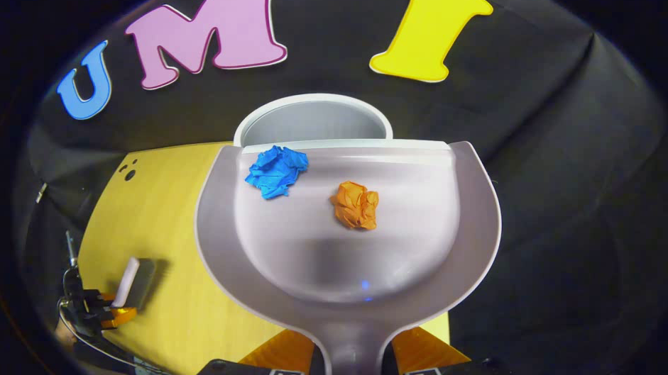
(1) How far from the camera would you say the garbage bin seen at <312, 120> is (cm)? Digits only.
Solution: 38.0
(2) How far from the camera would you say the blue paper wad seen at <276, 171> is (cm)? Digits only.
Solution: 17.0
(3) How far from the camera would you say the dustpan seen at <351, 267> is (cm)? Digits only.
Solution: 15.9
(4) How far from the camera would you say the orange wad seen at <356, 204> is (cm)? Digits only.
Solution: 16.5
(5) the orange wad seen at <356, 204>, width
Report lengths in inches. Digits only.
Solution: 1.3
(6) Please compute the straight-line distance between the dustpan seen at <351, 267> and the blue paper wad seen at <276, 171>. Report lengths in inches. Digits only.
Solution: 4.0
